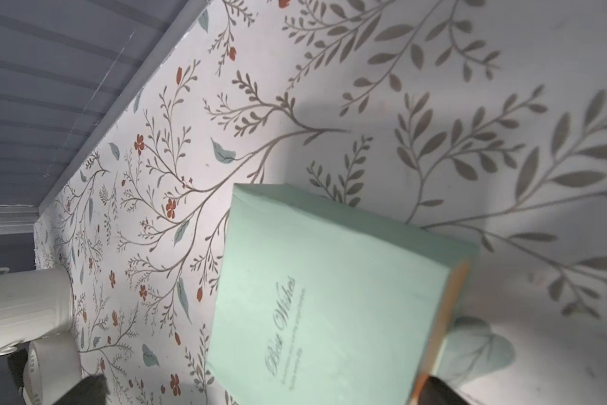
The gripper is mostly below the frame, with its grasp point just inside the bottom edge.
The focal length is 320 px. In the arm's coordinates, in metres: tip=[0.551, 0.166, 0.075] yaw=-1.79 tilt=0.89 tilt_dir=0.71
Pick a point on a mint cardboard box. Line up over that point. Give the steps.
Mint cardboard box: at (339, 284)
Spot straight below the gripper: (308, 373)
Gap right in the image: about 0.014 m
Gap up in the image: about 0.031 m
Image right, in the arm's axes = (cos(yaw), sin(yaw)) = (cos(-1.79), sin(-1.79)) = (-0.217, -0.976)
Image up, in the arm's axes = (-sin(yaw), cos(yaw)) = (0.976, -0.217)
Move = gap right * image right + gap up * image up = 0.014 * (-0.217, -0.976) + 0.031 * (0.976, -0.217) = (0.027, -0.020) m
New position = tip + move = (0.551, 0.166) + (0.027, -0.020) = (0.578, 0.146) m
Length of the move = sqrt(0.027^2 + (-0.020)^2) = 0.034 m
Lined up already (within 0.02 m)? 0.034 >= 0.02, so no
